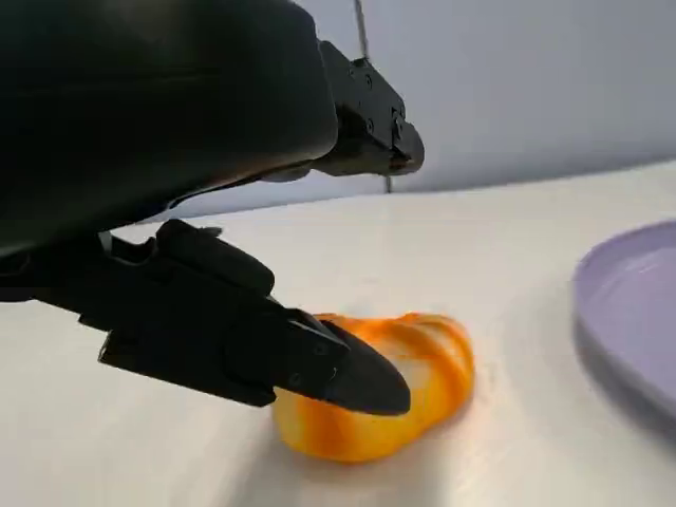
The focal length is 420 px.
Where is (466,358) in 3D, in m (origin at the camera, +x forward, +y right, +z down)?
(0.188, 0.055, 0.047)

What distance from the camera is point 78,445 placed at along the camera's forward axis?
232 millimetres

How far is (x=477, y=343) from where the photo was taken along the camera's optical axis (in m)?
0.24

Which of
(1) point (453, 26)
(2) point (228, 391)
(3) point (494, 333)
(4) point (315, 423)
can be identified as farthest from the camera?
(1) point (453, 26)

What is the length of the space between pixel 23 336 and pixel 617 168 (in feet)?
2.04

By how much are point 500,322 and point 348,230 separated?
0.22 meters

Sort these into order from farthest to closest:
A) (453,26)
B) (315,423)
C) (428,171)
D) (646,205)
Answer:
(428,171)
(453,26)
(646,205)
(315,423)

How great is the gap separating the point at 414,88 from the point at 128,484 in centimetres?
42.7

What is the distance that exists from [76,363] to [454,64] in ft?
1.45

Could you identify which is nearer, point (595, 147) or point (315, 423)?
point (315, 423)

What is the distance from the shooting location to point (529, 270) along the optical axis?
30.0cm

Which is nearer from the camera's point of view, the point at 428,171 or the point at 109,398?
the point at 109,398

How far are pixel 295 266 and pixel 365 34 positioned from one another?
25.6cm

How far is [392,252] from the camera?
1.230ft

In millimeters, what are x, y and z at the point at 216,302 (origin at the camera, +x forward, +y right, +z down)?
(89, -27, 10)

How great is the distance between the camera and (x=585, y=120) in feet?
1.43

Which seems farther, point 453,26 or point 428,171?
point 428,171

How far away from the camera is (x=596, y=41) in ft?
1.30

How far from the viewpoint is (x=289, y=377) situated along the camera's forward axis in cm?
9.8

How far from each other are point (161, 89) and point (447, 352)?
0.16m

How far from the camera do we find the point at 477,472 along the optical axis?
169mm

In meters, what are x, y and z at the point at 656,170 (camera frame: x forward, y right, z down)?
(0.416, 0.317, -0.086)

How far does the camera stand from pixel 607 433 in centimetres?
17.3
